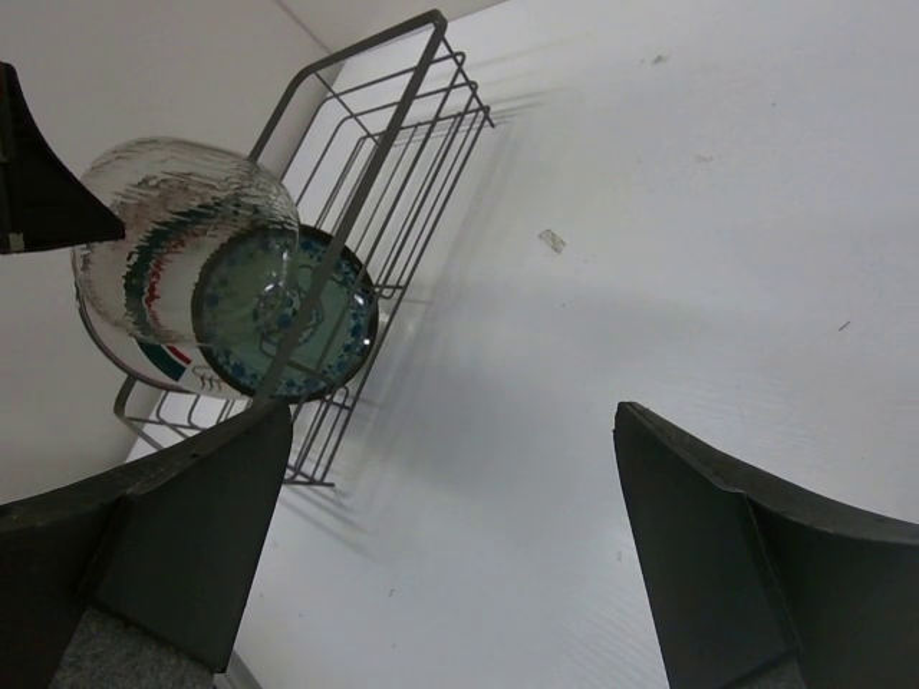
To reach the rack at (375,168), the hand has to go left.
The approach-axis offset between the TCP and the rack is 29 cm.
